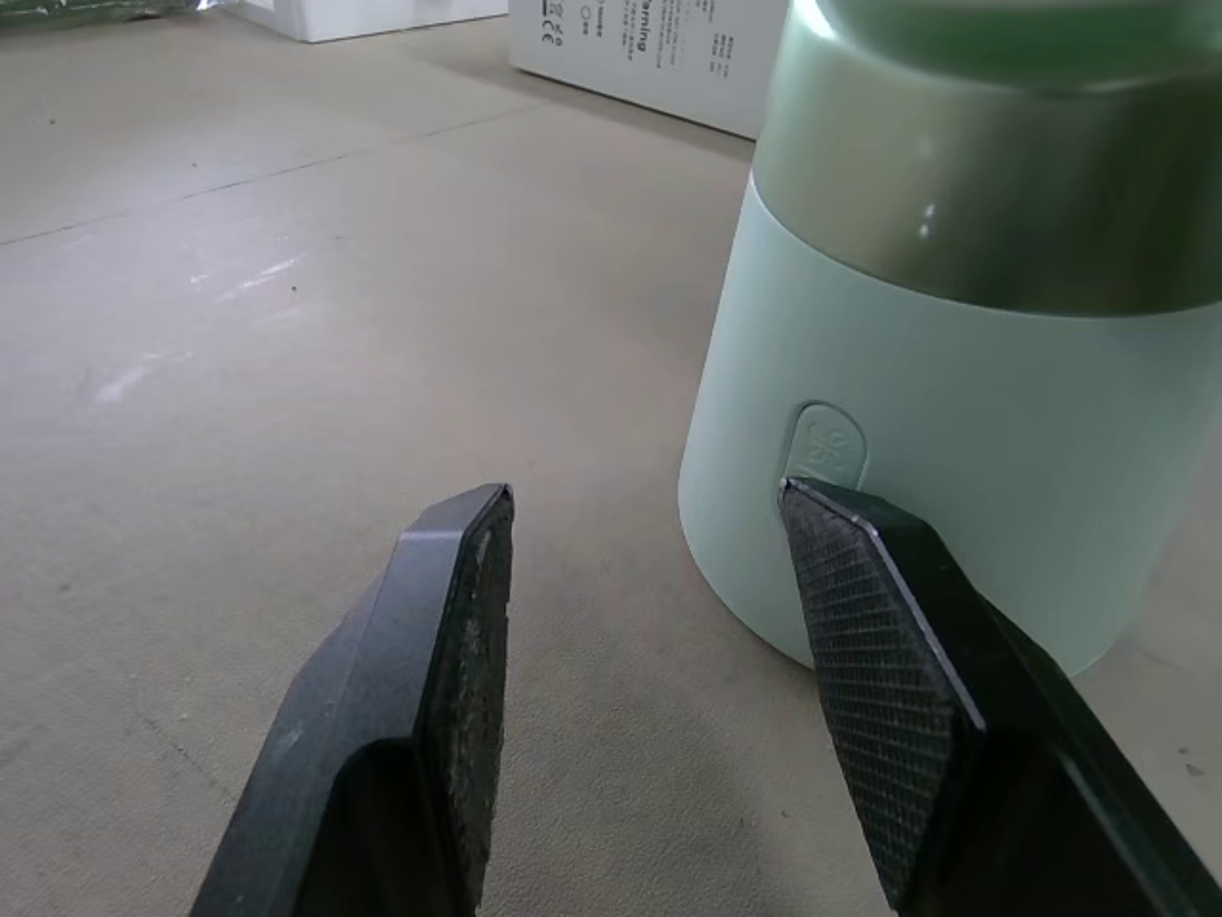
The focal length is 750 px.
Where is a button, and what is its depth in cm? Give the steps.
Position in the image: (833, 449)
Endpoints: (793, 437), (866, 454)
Size in pixels = √((866 − 793)² + (454 − 437)²) = 75 px
Real size ≈ 1.0 cm
Depth = focal length × real size ÷ size in pixels = 750 × 1.0 ÷ 75 = 10.0 cm
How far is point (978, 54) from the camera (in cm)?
7.8
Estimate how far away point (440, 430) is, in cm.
15.6
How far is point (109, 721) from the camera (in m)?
0.104
